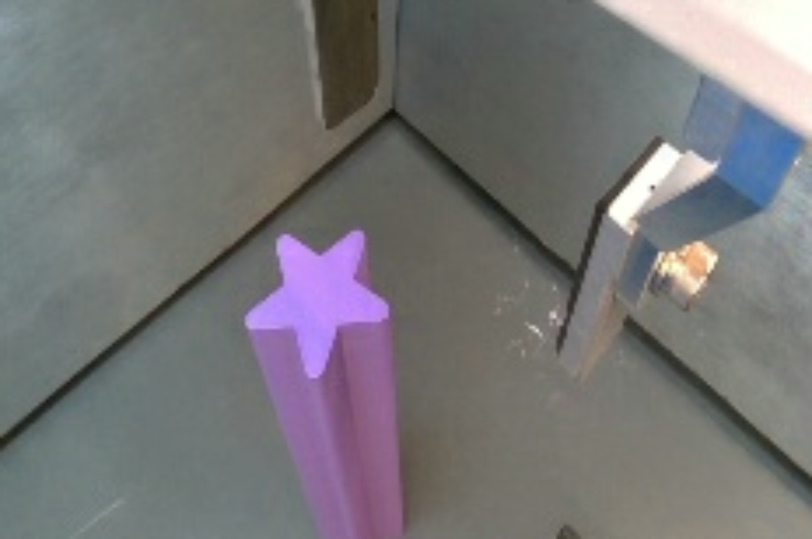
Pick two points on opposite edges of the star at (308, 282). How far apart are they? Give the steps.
Real size: about 3.3 cm
Edge pixels: (278, 248), (345, 324)
Size in the image = sqrt((345 - 278)^2 + (324 - 248)^2) = 101 px
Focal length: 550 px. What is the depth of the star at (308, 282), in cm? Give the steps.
Depth = focal length * real size / size in the image = 550 * 3.3 / 101 = 18.0 cm
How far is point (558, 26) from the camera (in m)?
0.355
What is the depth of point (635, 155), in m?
0.333
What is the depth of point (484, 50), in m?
0.387
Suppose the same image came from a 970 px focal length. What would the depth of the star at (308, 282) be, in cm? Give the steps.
Depth = focal length * real size / size in the image = 970 * 3.3 / 101 = 31.7 cm
